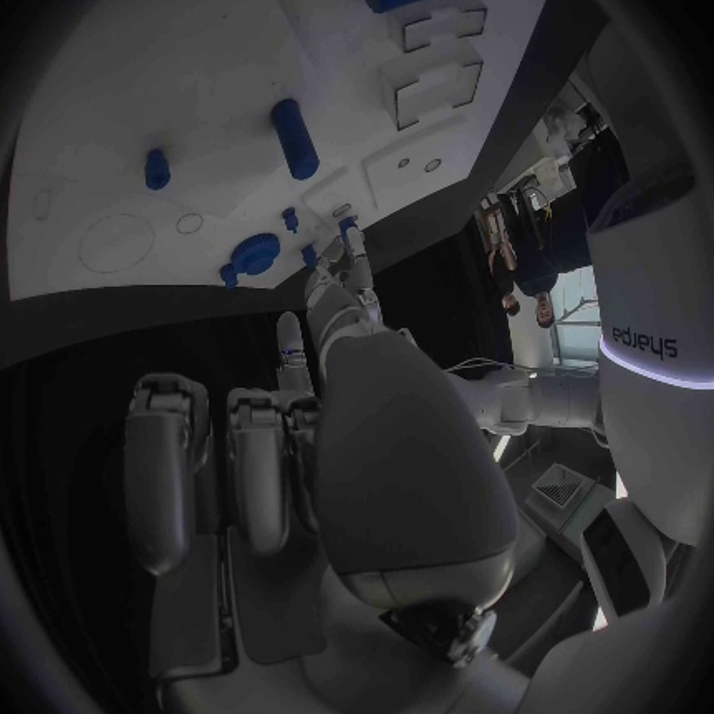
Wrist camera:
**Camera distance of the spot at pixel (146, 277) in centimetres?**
approx. 14.8 cm

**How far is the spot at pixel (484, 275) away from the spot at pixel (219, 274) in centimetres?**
approx. 184.0 cm

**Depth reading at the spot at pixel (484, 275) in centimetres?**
approx. 157.2 cm

